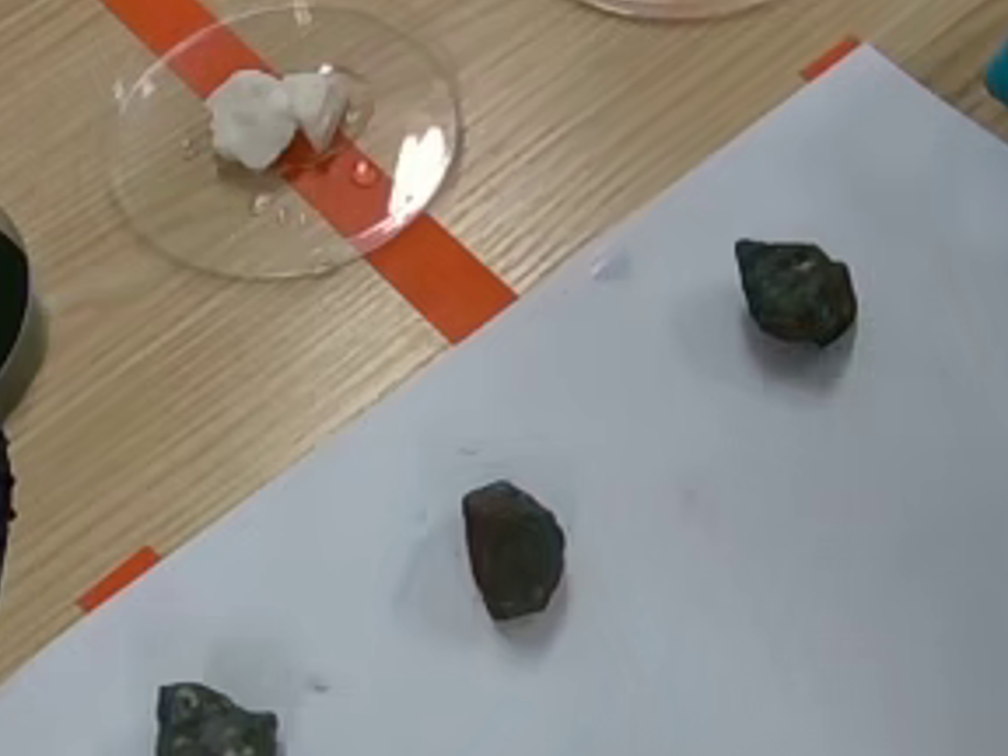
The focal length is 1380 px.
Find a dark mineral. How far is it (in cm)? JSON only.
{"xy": [796, 285], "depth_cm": 29.3}
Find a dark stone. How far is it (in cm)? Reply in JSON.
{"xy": [211, 747], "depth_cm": 25.9}
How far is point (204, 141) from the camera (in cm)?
35.3
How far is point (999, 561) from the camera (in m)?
0.277
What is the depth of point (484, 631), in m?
0.282
